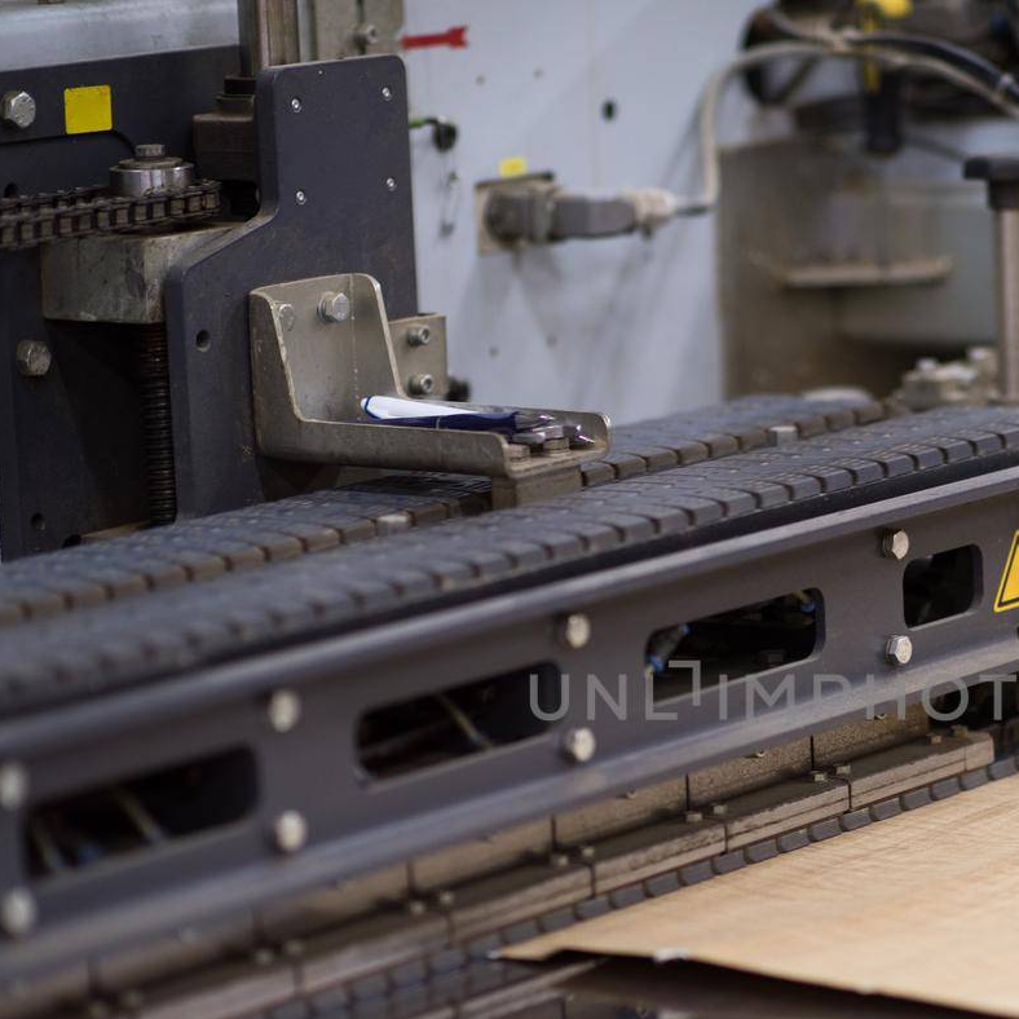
I'm trying to tell which is farther from the camera, the point at (48, 900) or the point at (450, 1).
the point at (450, 1)
Straight-line distance, the steel bracket at pixel (367, 365) to the metal shaft at pixel (157, 424)?
0.12 m
How much distance separates the camera from the steel bracket at pixel (367, 365)?
2.15 m
